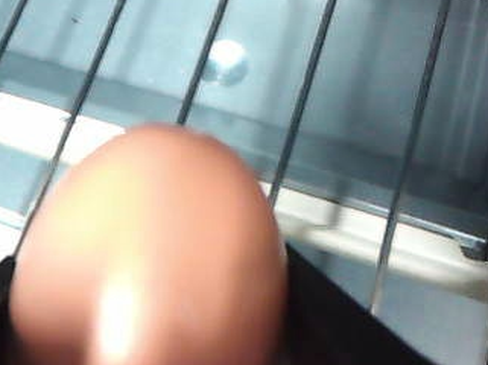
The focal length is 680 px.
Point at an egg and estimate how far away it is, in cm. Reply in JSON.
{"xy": [151, 283], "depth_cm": 8.9}
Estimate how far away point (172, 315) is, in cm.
8.7
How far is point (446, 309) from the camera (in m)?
0.16
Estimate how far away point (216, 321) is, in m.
0.09
